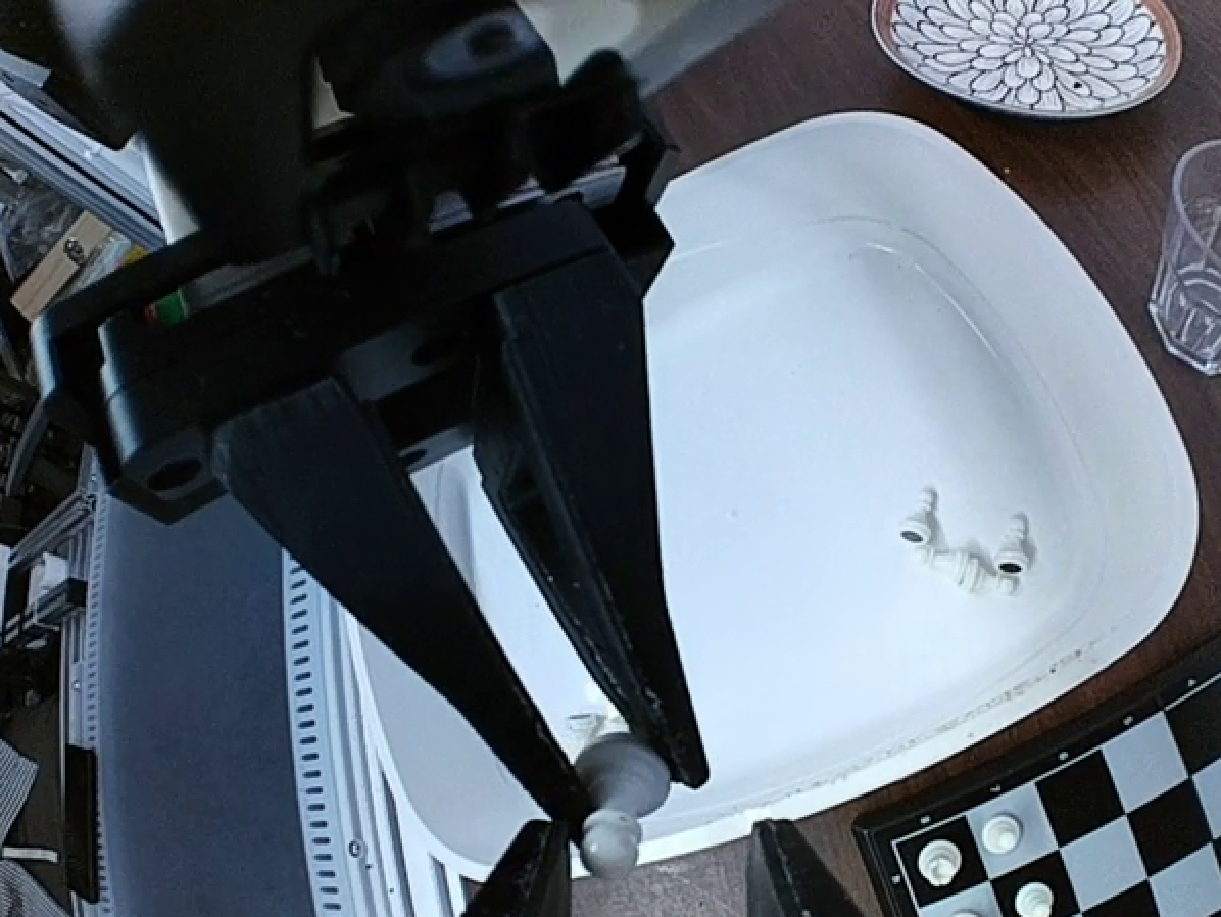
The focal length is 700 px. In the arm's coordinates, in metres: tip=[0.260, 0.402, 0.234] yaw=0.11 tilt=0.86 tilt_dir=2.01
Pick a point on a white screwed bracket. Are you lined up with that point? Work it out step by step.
White screwed bracket: pixel (625, 775)
Where the gripper would land, going straight down: (806, 793)
Gap right in the picture ≈ -0.005 m
Gap up in the picture ≈ 0.013 m
Picture right, in the arm's axes = (cos(yaw), sin(yaw)) = (cos(0.11), sin(0.11)) = (0.994, 0.110)
Picture up, in the arm's axes = (-sin(yaw), cos(yaw)) = (-0.110, 0.994)
Move = gap right * picture right + gap up * picture up = -0.005 * (0.994, 0.110) + 0.013 * (-0.110, 0.994) = (-0.006, 0.012) m
Target = tip + move = (0.260, 0.402) + (-0.006, 0.012) = (0.254, 0.414) m
Distance to move = sqrt((-0.006)^2 + 0.012^2) = 0.013 m
Lined up (within 0.02 m)? 0.013 < 0.02, so yes
